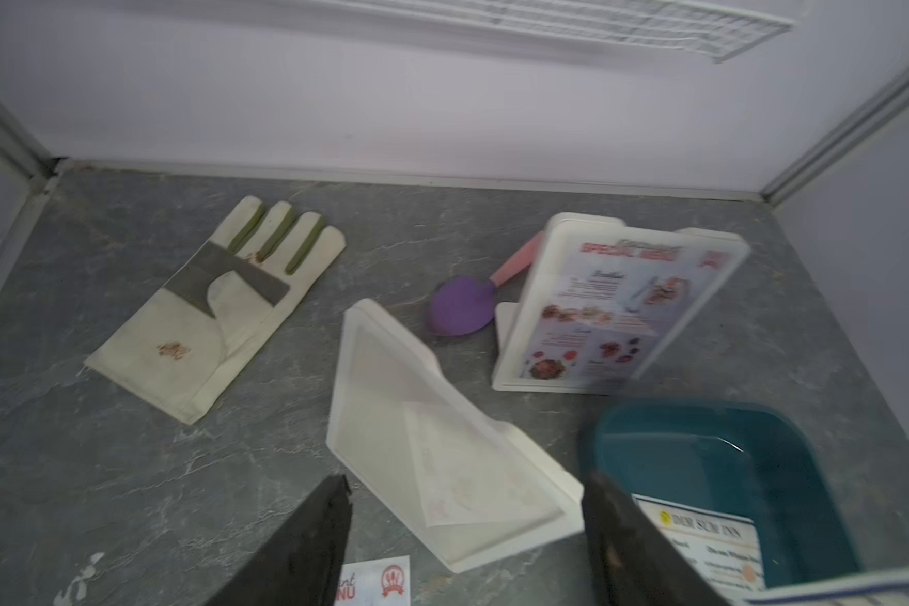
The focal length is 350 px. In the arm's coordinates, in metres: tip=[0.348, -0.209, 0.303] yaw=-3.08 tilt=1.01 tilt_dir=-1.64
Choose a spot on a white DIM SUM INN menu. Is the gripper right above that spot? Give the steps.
White DIM SUM INN menu: pixel (617, 285)
Where the gripper would land: (406, 507)
Offset right in the image ≈ 0.164 m
Offset up in the image ≈ 0.153 m
Image right, in the arm's axes = (cos(yaw), sin(yaw)) = (cos(-3.08), sin(-3.08)) = (-0.998, -0.062)
Image up, in the arm's axes = (-sin(yaw), cos(yaw)) = (0.062, -0.998)
Move = offset right × image right + offset up × image up = 0.164 × (-0.998, -0.062) + 0.153 × (0.062, -0.998) = (-0.154, -0.163) m
Target = tip + move = (0.348, -0.209) + (-0.154, -0.163) = (0.194, -0.372) m
Length of the move = √((-0.154)² + (-0.163)²) = 0.224 m
Lined up (within 0.02 m)? 0.224 ≥ 0.02, so no
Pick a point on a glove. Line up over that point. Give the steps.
Glove: pixel (208, 320)
Where the gripper would land: (406, 507)
Offset right in the image ≈ -0.227 m
Offset up in the image ≈ 0.171 m
Image right, in the arm's axes = (cos(yaw), sin(yaw)) = (cos(-3.08), sin(-3.08)) = (-0.998, -0.062)
Image up, in the arm's axes = (-sin(yaw), cos(yaw)) = (0.062, -0.998)
Move = offset right × image right + offset up × image up = -0.227 × (-0.998, -0.062) + 0.171 × (0.062, -0.998) = (0.237, -0.157) m
Target = tip + move = (0.348, -0.209) + (0.237, -0.157) = (0.585, -0.366) m
Length of the move = √(0.237² + (-0.157)²) = 0.284 m
Lined up to begin with (within 0.02 m)? 0.284 ≥ 0.02, so no
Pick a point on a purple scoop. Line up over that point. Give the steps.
Purple scoop: pixel (463, 303)
Where the gripper would land: (406, 507)
Offset right in the image ≈ 0.059 m
Offset up in the image ≈ 0.213 m
Image right, in the arm's axes = (cos(yaw), sin(yaw)) = (cos(-3.08), sin(-3.08)) = (-0.998, -0.062)
Image up, in the arm's axes = (-sin(yaw), cos(yaw)) = (0.062, -0.998)
Move = offset right × image right + offset up × image up = 0.059 × (-0.998, -0.062) + 0.213 × (0.062, -0.998) = (-0.046, -0.216) m
Target = tip + move = (0.348, -0.209) + (-0.046, -0.216) = (0.302, -0.425) m
Length of the move = √((-0.046)² + (-0.216)²) = 0.221 m
Lined up to begin with (within 0.02 m)? 0.221 ≥ 0.02, so no
